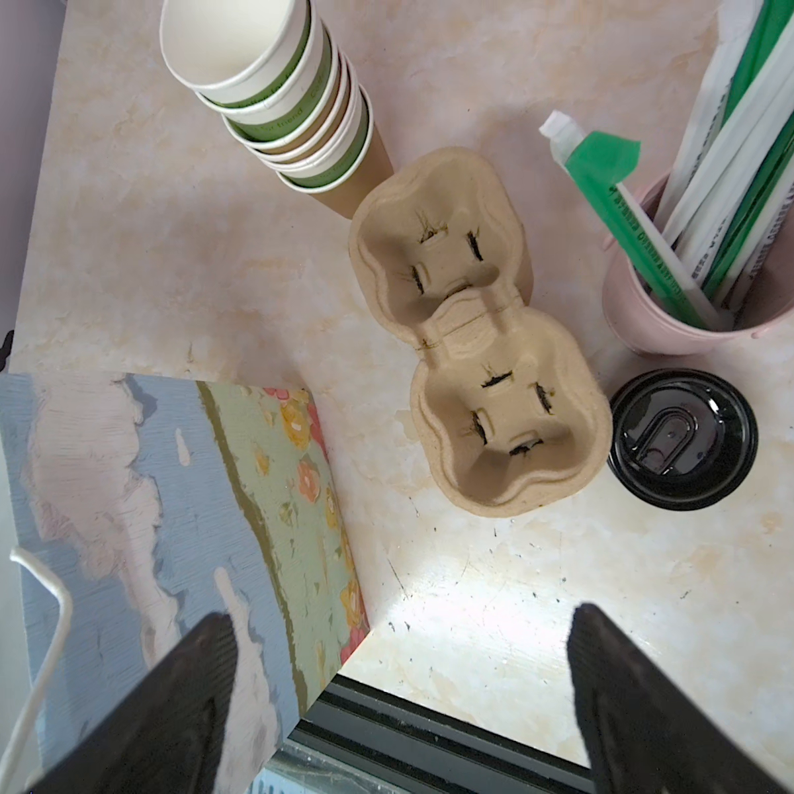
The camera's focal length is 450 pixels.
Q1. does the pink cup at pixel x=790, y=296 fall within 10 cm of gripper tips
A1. No.

